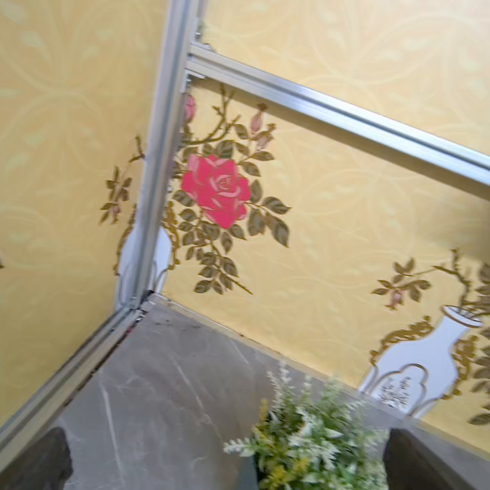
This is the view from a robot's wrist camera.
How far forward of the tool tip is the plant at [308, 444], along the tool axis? About 10.9 centimeters.
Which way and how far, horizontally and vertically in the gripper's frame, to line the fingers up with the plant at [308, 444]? Right: 6.9 centimeters, down: 15.2 centimeters.
